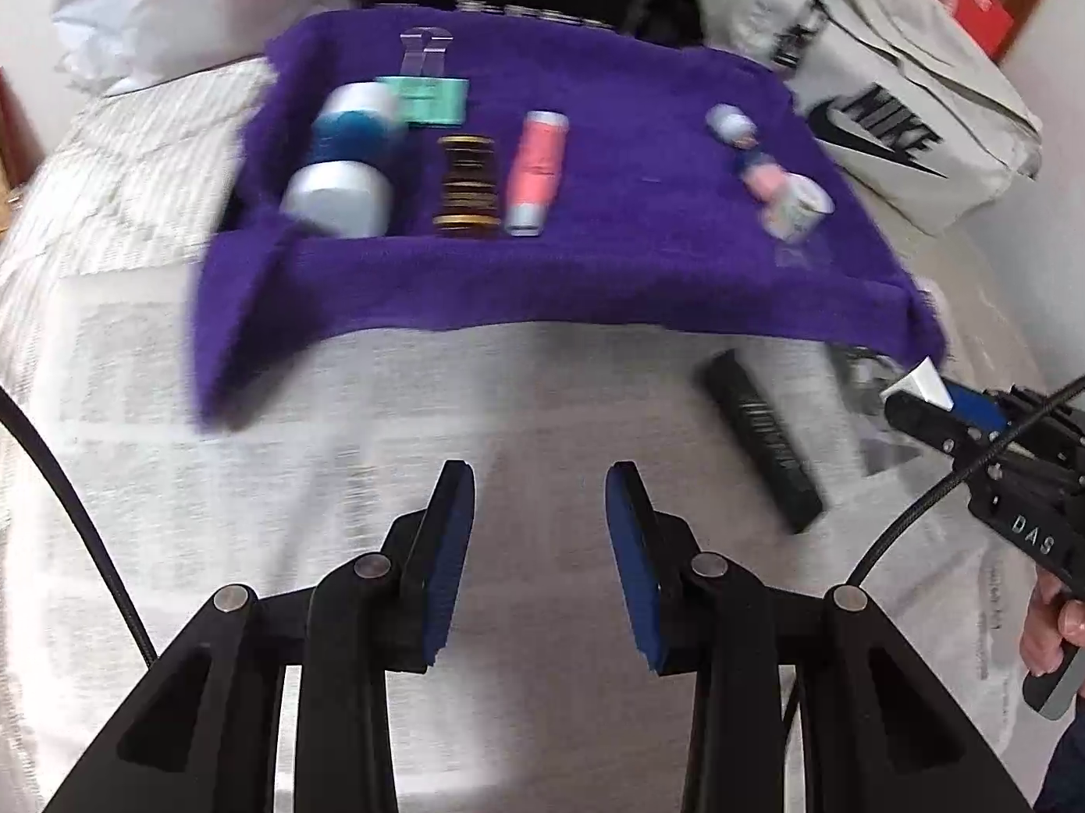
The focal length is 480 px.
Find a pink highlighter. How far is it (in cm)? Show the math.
Position in the image: (536, 168)
Endpoints: (512, 170), (559, 179)
Size in the image = sqrt((559 - 512)^2 + (179 - 170)^2) = 48 px
Real size: about 2.2 cm
Distance from the camera = focal length * real size / size in the image = 480 * 2.2 / 48 = 22.0 cm
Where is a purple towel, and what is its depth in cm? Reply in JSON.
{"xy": [653, 232], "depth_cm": 22.1}
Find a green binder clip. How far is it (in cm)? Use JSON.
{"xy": [432, 97], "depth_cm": 21.8}
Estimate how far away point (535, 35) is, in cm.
25.7
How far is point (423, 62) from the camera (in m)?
0.223
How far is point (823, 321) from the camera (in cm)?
20.5
